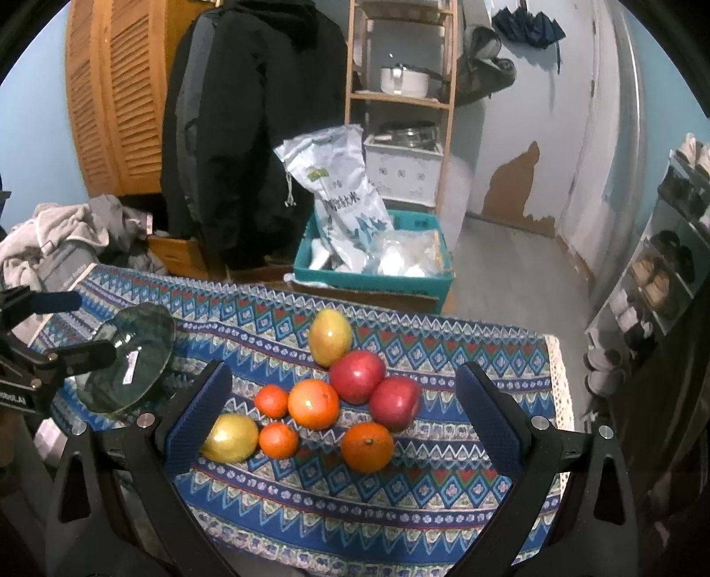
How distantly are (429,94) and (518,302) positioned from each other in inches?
35.45

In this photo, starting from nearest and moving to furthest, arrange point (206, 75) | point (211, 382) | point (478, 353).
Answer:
point (211, 382) → point (478, 353) → point (206, 75)

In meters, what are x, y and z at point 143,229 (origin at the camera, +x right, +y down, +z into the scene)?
(-0.832, -0.240, 0.902)

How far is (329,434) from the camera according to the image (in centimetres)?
32.3

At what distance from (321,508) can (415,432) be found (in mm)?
159

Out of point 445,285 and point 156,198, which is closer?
point 445,285

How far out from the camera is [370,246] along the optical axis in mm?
620

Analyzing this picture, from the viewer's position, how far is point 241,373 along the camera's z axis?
0.371m

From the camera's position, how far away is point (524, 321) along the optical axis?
0.936 m

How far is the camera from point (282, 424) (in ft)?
0.962

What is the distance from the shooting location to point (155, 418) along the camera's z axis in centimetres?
6.4

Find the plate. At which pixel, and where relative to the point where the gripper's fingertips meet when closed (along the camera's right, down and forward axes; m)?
[129, 355], offset (-0.404, 0.092, 0.259)

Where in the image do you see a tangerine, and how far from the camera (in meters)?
(278,440), 0.275 meters

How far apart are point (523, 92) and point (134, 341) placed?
1.856m

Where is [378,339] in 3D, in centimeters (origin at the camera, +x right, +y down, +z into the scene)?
(5.5, 8.1, 42.3)

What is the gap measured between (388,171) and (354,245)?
0.847 ft

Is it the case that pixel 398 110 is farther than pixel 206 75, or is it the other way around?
pixel 398 110

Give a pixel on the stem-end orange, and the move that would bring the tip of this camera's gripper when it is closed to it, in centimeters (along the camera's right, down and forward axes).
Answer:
(367, 446), offset (2.6, 14.0, 13.7)

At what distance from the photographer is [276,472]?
0.274 meters

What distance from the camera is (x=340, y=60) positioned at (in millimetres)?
653
